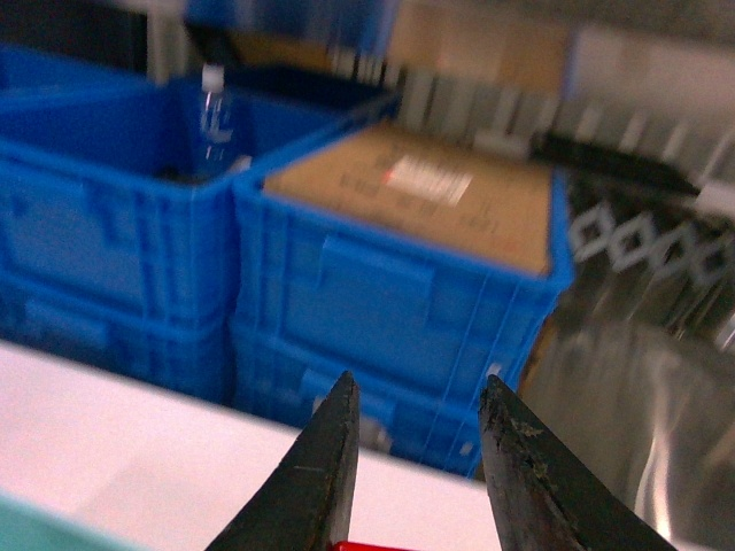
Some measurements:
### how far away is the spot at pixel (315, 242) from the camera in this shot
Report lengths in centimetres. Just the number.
42.6

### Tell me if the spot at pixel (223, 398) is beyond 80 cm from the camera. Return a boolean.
false

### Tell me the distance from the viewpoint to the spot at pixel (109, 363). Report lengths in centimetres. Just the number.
52.8

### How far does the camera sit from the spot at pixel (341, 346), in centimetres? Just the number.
47.7

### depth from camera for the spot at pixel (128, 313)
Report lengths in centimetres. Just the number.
48.9

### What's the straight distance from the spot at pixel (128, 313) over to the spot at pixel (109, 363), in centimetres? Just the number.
8.2

